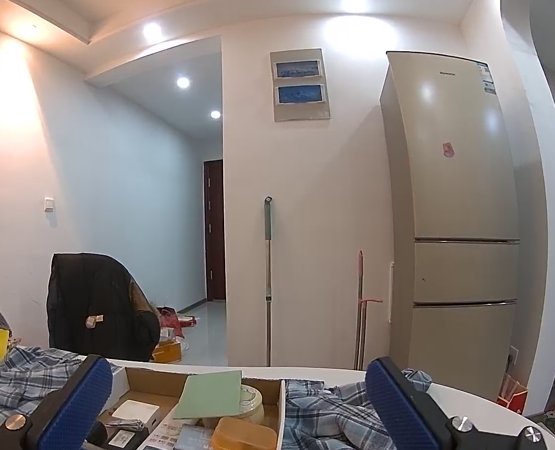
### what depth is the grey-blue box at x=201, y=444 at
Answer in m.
0.22

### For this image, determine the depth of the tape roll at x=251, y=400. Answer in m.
0.30

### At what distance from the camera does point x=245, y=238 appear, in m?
1.71

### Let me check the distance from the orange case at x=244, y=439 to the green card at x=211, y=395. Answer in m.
0.08

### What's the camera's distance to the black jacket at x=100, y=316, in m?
1.28

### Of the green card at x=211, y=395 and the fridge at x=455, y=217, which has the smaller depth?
green card

